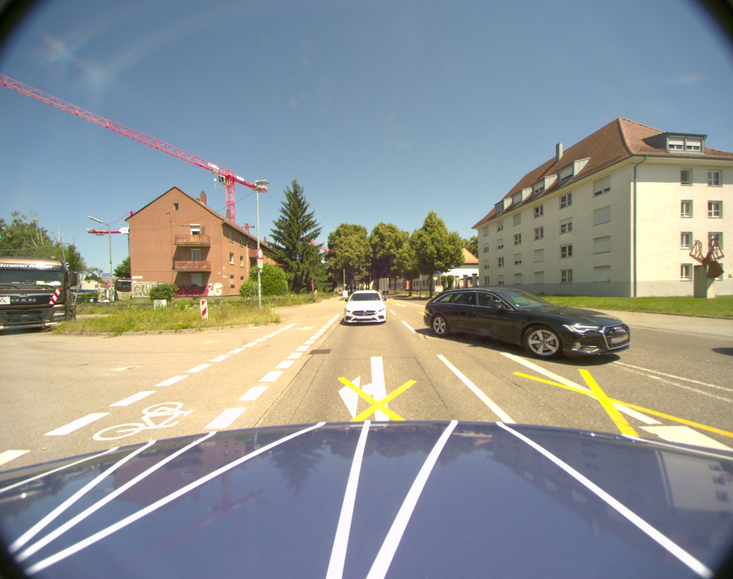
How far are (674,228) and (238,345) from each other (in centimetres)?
3358

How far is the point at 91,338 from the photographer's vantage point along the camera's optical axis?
9882mm

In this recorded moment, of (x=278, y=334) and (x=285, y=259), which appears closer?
(x=278, y=334)

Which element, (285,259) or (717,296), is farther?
(285,259)

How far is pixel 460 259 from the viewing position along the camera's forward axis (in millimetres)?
31191

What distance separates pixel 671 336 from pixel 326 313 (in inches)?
586

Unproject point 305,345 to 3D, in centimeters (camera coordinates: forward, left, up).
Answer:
(792, 193, -162)

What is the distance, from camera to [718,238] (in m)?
22.6

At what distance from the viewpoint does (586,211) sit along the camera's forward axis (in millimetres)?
25318

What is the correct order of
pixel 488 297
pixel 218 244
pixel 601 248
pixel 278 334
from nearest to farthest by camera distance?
pixel 488 297 < pixel 278 334 < pixel 601 248 < pixel 218 244

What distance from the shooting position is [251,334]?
10.2 m

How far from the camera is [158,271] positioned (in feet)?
91.3

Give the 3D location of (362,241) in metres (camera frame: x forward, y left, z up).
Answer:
(52.80, 1.05, 10.34)

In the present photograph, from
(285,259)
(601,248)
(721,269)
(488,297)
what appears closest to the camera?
(488,297)

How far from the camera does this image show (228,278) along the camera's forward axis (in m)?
30.4

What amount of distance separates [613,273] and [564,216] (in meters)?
7.94

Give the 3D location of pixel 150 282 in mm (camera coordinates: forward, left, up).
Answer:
(27745, 23391, 1040)

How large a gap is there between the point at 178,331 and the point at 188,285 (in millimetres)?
21920

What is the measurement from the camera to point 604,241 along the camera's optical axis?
78.0 ft

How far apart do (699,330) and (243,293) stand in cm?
3152

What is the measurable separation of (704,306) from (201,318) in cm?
2600

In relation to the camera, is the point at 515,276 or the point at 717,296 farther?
the point at 515,276

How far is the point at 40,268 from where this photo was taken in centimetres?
1145
